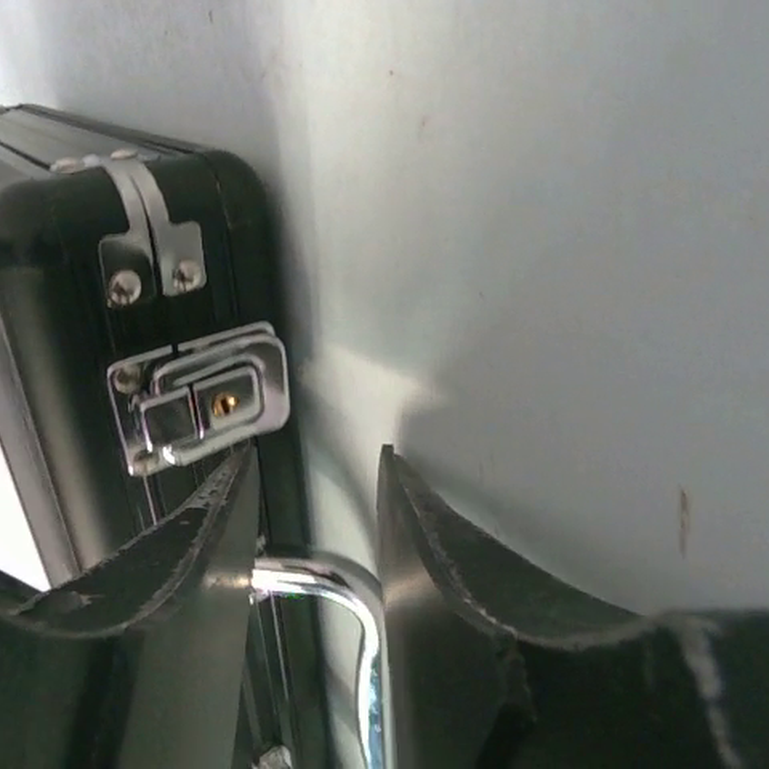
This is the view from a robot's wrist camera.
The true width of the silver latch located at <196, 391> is 2.7 cm.
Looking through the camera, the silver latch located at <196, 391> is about 15.3 cm away.
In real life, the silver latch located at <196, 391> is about 4.0 cm long.
